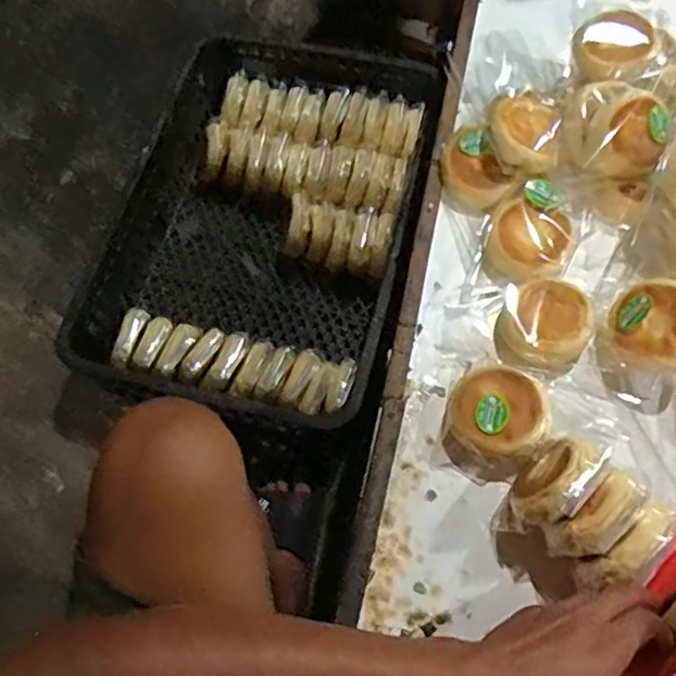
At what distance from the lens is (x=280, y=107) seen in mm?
1030

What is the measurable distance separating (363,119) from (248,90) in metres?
0.201

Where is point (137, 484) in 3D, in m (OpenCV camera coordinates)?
(-0.133, 0.097, 0.415)

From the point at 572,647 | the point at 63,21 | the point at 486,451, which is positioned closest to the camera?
the point at 572,647

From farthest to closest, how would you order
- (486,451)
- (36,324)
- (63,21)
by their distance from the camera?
(63,21) > (36,324) > (486,451)

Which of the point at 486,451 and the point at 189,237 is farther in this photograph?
the point at 189,237

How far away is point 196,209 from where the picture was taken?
3.509 feet

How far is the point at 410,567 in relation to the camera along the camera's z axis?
57.6 centimetres

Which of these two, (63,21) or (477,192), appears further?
(63,21)

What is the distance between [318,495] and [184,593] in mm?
456

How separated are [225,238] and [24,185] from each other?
47.0cm

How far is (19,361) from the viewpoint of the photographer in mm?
986

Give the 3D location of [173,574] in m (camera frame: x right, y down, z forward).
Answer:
(-0.109, 0.156, 0.411)

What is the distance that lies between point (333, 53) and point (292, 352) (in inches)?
21.00

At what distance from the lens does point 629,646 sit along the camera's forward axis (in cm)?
40.1

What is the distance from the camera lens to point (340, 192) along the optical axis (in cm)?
97.2

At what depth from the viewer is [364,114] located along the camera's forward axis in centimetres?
101.1

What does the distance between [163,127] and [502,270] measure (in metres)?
0.622

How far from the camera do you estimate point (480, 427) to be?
58.6 cm

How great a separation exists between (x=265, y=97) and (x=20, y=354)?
0.575 metres

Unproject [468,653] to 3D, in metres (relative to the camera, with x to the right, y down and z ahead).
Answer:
(0.082, 0.198, 0.391)

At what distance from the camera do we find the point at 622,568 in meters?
0.496

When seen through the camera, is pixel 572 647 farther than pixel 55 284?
No
